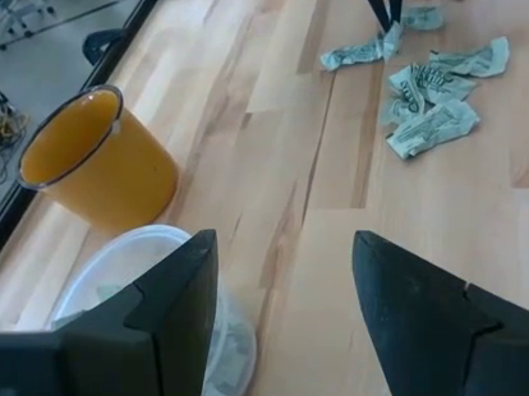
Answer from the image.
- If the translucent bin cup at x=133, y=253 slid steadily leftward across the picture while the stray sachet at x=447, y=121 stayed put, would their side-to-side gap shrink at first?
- no
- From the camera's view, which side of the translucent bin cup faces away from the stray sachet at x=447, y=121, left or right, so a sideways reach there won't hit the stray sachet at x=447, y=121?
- left
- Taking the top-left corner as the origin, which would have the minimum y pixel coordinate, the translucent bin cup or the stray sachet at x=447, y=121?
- the stray sachet
